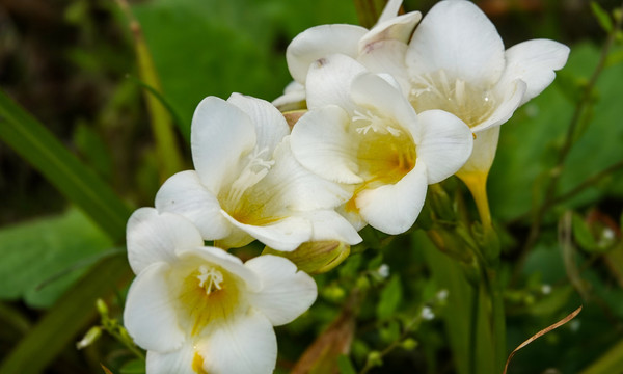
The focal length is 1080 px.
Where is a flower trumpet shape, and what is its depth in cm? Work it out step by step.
Pixel: (251, 181)
Endpoints: (191, 139), (353, 243)
Span in pixels = sqrt((353 - 191)^2 + (243 - 139)^2) = 193 px
Physical span ≈ 4.9 cm
Depth = focal length * physical span / span in pixels = 1080 * 4.9 / 193 = 27.4 cm
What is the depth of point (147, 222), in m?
0.260
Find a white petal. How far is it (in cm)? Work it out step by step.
Pixel: (219, 141)
Endpoints: (216, 194), (222, 100)
Span in pixels = sqrt((222 - 216)^2 + (194 - 100)^2) = 94 px
Physical span ≈ 2.4 cm
Depth = focal length * physical span / span in pixels = 1080 * 2.4 / 94 = 27.6 cm
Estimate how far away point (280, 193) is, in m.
0.285
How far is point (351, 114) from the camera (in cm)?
28.9
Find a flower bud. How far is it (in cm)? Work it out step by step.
Pixel: (315, 256)
Endpoints: (262, 254), (349, 254)
Span in pixels = 349 - 262 = 87 px
Physical span ≈ 2.2 cm
Depth = focal length * physical span / span in pixels = 1080 * 2.2 / 87 = 27.3 cm
